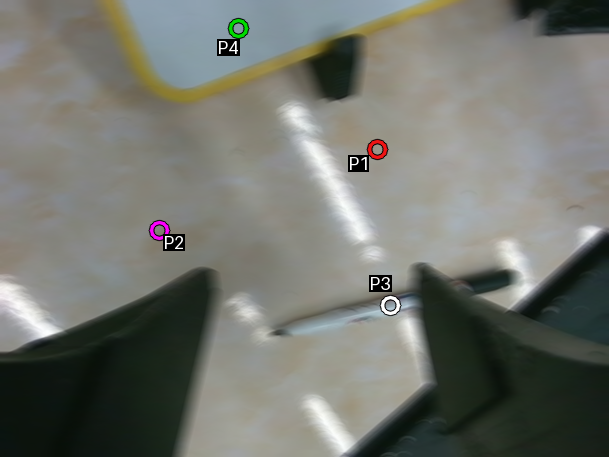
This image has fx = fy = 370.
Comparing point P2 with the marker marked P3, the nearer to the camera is point P2.
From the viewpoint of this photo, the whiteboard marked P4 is 14.2 centimeters away.
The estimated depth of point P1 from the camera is 21.7 centimeters.
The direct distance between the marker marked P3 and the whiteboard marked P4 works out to 16.7 centimeters.
